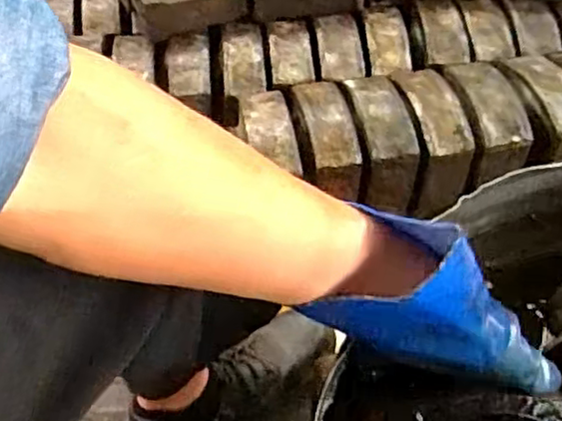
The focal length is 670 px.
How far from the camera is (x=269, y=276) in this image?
1.157 feet

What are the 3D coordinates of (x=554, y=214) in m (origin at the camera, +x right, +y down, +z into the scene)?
(0.236, 0.003, 0.598)

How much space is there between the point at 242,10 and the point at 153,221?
31.33 inches

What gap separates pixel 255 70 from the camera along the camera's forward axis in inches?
38.51

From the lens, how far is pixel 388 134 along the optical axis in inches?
35.35

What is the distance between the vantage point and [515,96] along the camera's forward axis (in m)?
0.93

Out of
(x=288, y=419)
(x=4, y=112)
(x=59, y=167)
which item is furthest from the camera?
(x=288, y=419)

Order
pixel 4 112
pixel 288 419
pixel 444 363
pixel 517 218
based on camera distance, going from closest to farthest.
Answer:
pixel 4 112 < pixel 444 363 < pixel 517 218 < pixel 288 419

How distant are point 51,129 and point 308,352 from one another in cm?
60.1

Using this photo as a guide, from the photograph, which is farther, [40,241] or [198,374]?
[198,374]

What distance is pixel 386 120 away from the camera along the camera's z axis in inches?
35.50

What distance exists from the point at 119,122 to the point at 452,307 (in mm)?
214

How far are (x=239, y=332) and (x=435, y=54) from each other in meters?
0.57

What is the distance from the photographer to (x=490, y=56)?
3.351 feet

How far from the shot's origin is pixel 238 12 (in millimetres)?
1038

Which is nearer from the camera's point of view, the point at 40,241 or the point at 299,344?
the point at 40,241

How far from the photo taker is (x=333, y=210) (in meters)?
0.38

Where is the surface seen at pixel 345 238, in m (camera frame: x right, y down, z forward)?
(0.035, 0.015, 0.372)

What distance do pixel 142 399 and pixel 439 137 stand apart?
19.94 inches

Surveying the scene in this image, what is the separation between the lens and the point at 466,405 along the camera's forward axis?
1.495 ft

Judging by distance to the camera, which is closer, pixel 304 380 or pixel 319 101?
pixel 304 380

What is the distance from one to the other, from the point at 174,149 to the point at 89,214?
49 millimetres

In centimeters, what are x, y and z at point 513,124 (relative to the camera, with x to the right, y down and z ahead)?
(30.9, -11.6, 91.1)
